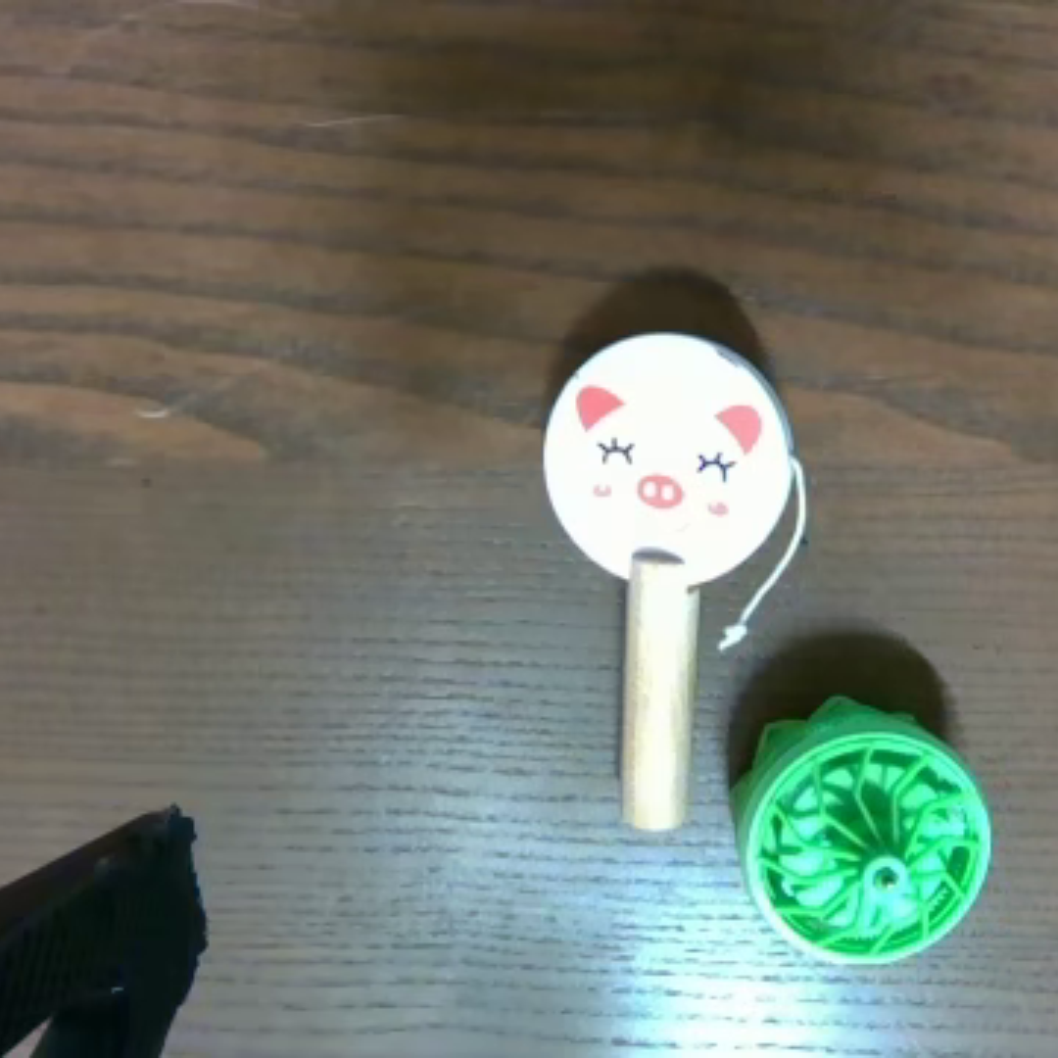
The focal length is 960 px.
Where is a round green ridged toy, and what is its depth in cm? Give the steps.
Pixel: (859, 809)
Edges: (747, 776), (974, 895)
Apparent size = sqrt((974 - 747)^2 + (895 - 776)^2) = 256 px
True size: about 5.1 cm
Distance from the camera = focal length * true size / apparent size = 960 * 5.1 / 256 = 19.1 cm
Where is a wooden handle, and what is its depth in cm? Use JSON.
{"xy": [665, 601], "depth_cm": 19.1}
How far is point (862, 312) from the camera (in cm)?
20.3
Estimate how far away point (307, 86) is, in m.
0.195
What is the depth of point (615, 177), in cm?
19.8
